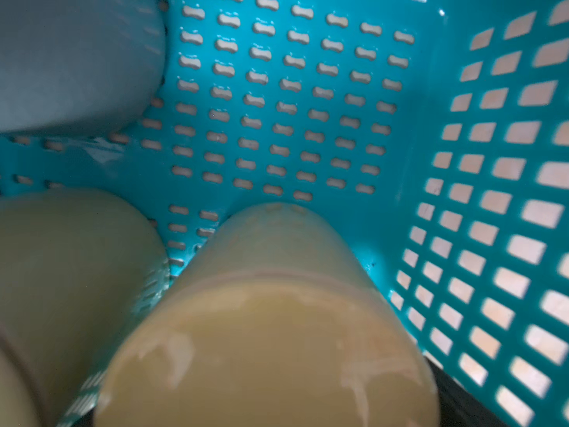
Input: What's the forward offset of the basket @ (455,125) from the fingertips along the tool axis? Measure in cm. Number only.
Output: 6.0
Input: For alignment with the basket @ (455,125), is a left correction of the hand required? (Y/N)
Output: N
Input: Looking through the wrist camera, do I go up or down to face the basket @ (455,125) head-on?
Output: up
